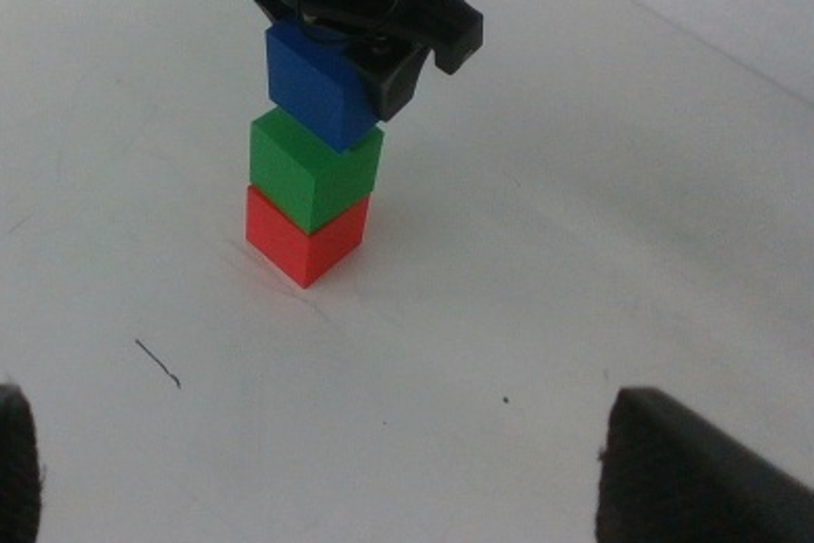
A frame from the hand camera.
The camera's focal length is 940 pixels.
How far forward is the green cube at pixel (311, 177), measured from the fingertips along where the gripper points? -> ~13.3 inches
